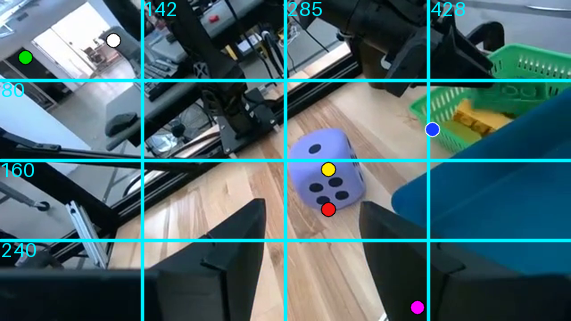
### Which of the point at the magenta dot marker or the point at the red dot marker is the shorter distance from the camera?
point at the magenta dot marker

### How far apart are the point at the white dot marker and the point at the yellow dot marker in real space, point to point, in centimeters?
377.4

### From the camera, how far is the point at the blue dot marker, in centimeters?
35.2

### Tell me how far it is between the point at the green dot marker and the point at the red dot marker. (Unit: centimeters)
568.6

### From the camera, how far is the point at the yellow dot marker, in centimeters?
33.7

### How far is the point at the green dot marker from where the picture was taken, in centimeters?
422.3

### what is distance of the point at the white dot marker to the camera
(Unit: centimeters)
323.7

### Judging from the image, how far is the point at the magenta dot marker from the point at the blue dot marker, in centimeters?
32.8

